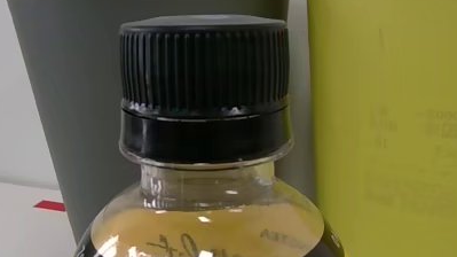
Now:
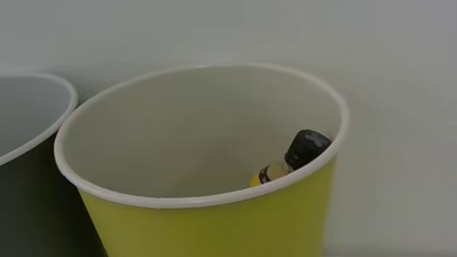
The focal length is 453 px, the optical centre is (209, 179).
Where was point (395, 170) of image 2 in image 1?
out of view
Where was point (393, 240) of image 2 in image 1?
out of view
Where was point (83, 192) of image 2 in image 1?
out of view
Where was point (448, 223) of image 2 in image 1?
out of view
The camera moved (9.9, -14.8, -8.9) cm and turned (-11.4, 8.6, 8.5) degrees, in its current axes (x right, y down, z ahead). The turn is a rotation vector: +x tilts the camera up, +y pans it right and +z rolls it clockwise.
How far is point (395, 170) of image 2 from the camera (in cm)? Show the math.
Same point in image 1: out of view, so can't triangulate
Depth: about 44.4 cm
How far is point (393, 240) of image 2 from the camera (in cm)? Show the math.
Same point in image 1: out of view, so can't triangulate
Depth: about 49.6 cm
